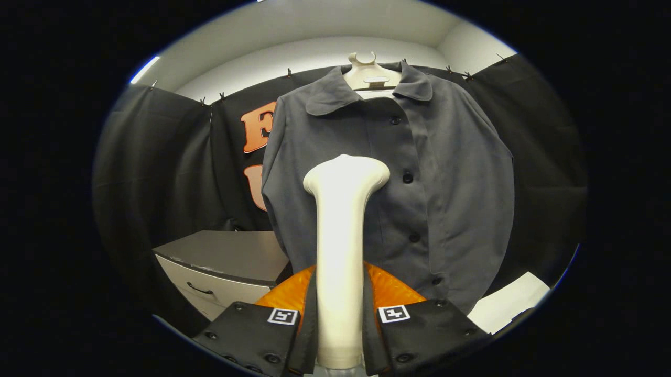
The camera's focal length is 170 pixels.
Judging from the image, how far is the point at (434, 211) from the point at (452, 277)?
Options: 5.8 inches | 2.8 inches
5.8 inches
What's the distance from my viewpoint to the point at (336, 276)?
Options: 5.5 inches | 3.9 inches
3.9 inches
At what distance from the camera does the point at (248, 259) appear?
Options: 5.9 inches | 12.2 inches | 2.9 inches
12.2 inches
